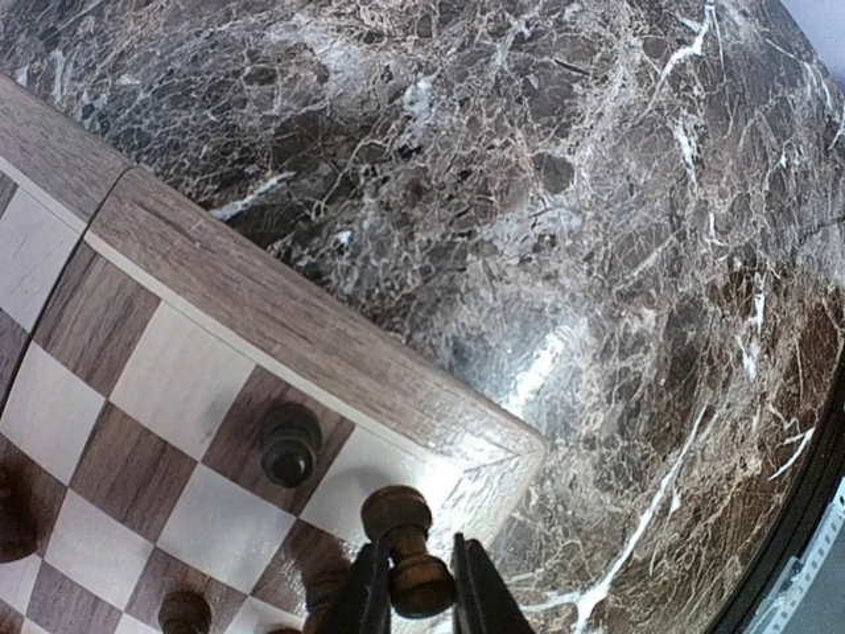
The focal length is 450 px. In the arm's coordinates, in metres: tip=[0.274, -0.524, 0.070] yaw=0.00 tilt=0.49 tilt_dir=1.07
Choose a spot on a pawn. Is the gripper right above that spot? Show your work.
Pawn: pixel (394, 514)
Going straight down, the gripper lands at: (382, 487)
Error right in the picture ≈ -0.005 m, ignoring height (the point only appears right of the landing spot because of the viewpoint)
Error up in the picture ≈ 0.010 m, ignoring height (the point only appears below the landing spot because of the viewpoint)
Picture right, in the arm's axes = (cos(yaw), sin(yaw)) = (cos(0.00), sin(0.00)) = (1.000, 0.000)
Picture up, in the arm's axes = (-sin(yaw), cos(yaw)) = (0.000, 1.000)
Move = error right × picture right + error up × picture up = -0.005 × (1.000, 0.000) + 0.010 × (0.000, 1.000) = (-0.005, 0.010) m
Target = tip + move = (0.274, -0.524) + (-0.005, 0.010) = (0.269, -0.514) m
Length of the move = √((-0.005)² + 0.010²) = 0.011 m
Lined up (within 0.02 m)? 0.011 < 0.02, so yes
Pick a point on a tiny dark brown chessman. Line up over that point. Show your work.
Tiny dark brown chessman: pixel (186, 613)
Going straight down, the gripper lands at: (382, 487)
Error right in the picture ≈ -0.062 m
Error up in the picture ≈ -0.025 m
Picture right, in the arm's axes = (cos(yaw), sin(yaw)) = (cos(0.00), sin(0.00)) = (1.000, 0.000)
Picture up, in the arm's axes = (-sin(yaw), cos(yaw)) = (0.000, 1.000)
Move = error right × picture right + error up × picture up = -0.062 × (1.000, 0.000) + (-0.025) × (0.000, 1.000) = (-0.062, -0.025) m
Target = tip + move = (0.274, -0.524) + (-0.062, -0.025) = (0.212, -0.549) m
Length of the move = √((-0.062)² + (-0.025)²) = 0.067 m
Lined up to begin with (within 0.02 m)? 0.067 ≥ 0.02, so no
